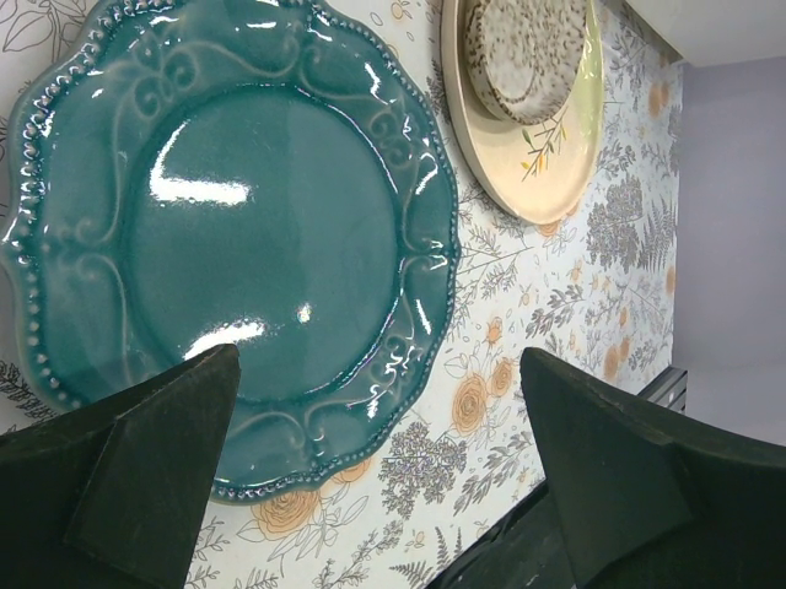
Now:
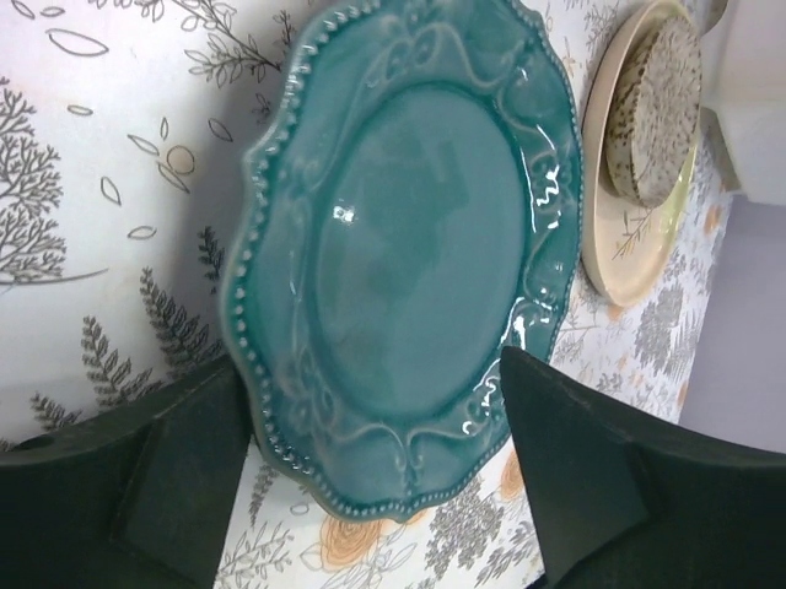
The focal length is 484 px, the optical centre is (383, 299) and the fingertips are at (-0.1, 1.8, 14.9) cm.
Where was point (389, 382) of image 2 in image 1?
[272, 372]
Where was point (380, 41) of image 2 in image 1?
[115, 89]
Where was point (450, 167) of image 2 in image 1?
[270, 162]
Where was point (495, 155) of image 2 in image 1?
[322, 132]
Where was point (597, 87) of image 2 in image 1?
[445, 19]
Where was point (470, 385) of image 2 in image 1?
[369, 350]
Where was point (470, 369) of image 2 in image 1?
[366, 336]
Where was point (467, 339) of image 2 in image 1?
[352, 310]
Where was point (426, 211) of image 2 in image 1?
[257, 211]
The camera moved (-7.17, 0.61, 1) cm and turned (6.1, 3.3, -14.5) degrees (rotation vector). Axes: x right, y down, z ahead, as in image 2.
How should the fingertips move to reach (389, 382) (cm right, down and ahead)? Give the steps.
Same point in image 1: (272, 372)
Lens distortion: small
With the camera's turn undone = (272, 372) rotated by (-6.1, -3.3, 14.5) degrees = (218, 392)
Shift in x = 218 - 389 = -171 px
Pixels from centre = 218 - 383 = -165 px
Depth = (focal length * move right - pixels from centre * move ahead) / shift = (484 * (-7.17) - (-165) * 1) / (-171) = (-3470.28 - (-165)) / (-171) = -3305.28 / (-171) = 19.3 cm
Right of the camera = (x - centre x) * depth / focal length = (389 - 383) * 19.3 / 484 = 0.2 cm
Down from the camera = (y - centre y) * depth / focal length = (382 - 299) * 19.3 / 484 = 3.3 cm
From the fingertips = (right, down, depth) - fingertips = (0.2, 3.3, 19.3) - (-0.1, 1.8, 14.9) = (0.3, 1.5, 4.4) cm
Is that point where the fingertips would close? no
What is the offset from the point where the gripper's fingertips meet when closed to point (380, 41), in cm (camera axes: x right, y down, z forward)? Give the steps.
Same point in image 1: (115, 89)
Lens distortion: small
With the camera's turn undone = (115, 89) rotated by (-6.1, -3.3, 14.5) degrees = (146, 80)
Shift in x = 146 - 380 = -234 px
Pixels from centre = 146 - 383 = -237 px
Depth = (focal length * move right - pixels from centre * move ahead) / shift = (484 * (-7.17) - (-237) * 1) / (-234) = (-3470.28 - (-237)) / (-234) = -3233.28 / (-234) = 13.8 cm
Right of the camera = (x - centre x) * depth / focal length = (380 - 383) * 13.8 / 484 = -0.1 cm
Down from the camera = (y - centre y) * depth / focal length = (41 - 299) * 13.8 / 484 = -7.4 cm
From the fingertips = (right, down, depth) - fingertips = (-0.1, -7.4, 13.8) - (-0.1, 1.8, 14.9) = (0.0, -9.2, -1.1) cm
Is that point where the fingertips would close? no
